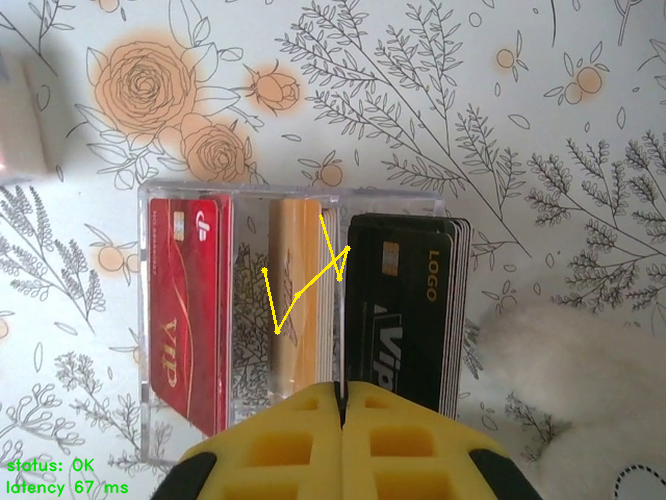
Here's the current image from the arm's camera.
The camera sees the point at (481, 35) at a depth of 18.6 centimetres.
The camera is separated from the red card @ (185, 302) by 15.4 centimetres.
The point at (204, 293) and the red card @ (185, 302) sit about 1.5 centimetres from each other.
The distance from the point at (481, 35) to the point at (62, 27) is 18.5 centimetres.
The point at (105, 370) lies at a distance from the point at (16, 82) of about 12.9 centimetres.
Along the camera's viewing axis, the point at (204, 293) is 14.4 centimetres out.
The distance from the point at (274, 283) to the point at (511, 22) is 16.1 centimetres.
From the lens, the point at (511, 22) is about 18.6 centimetres away.
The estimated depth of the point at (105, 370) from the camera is 18.8 centimetres.
